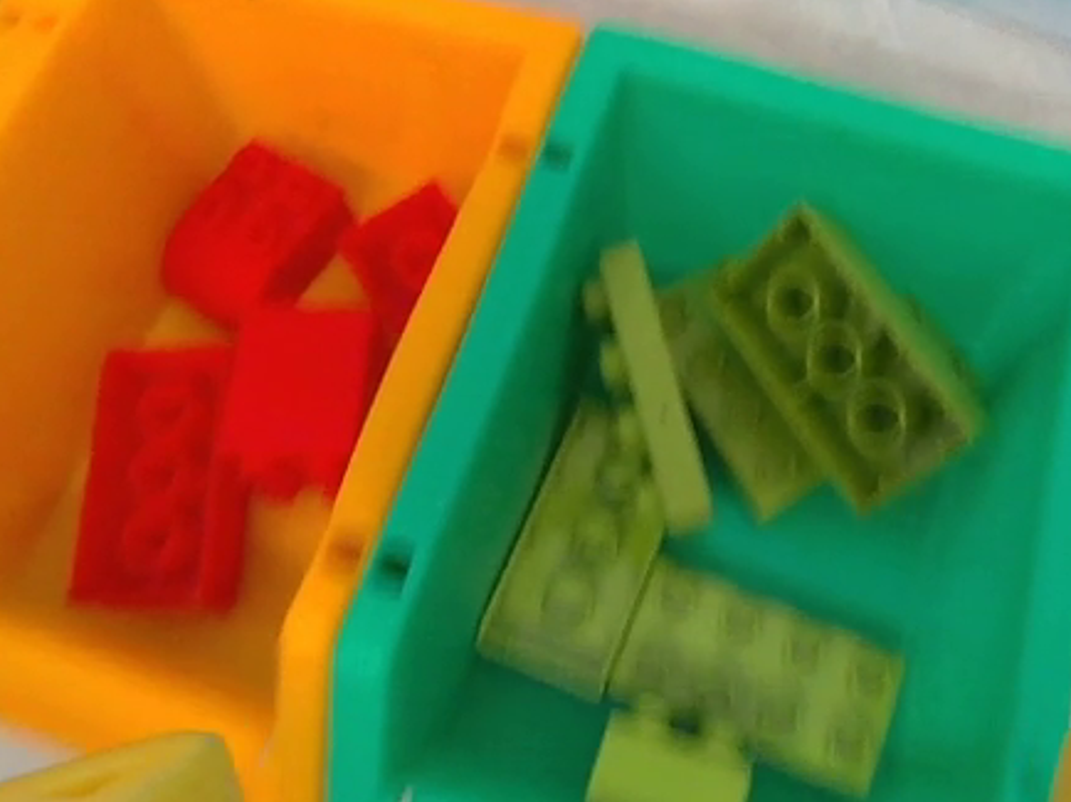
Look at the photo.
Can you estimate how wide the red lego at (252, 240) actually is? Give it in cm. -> Roughly 3.7cm.
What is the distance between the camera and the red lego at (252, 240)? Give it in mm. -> I'd estimate 255mm.
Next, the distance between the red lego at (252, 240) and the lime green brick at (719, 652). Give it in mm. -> 160mm or so.
